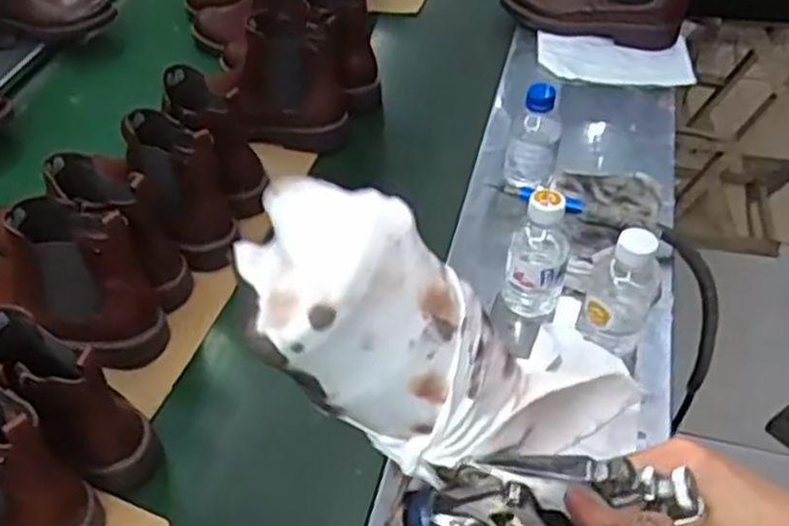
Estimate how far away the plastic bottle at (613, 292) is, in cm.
70.8
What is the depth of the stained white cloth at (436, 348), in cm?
33.9
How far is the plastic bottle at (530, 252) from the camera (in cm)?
76.3
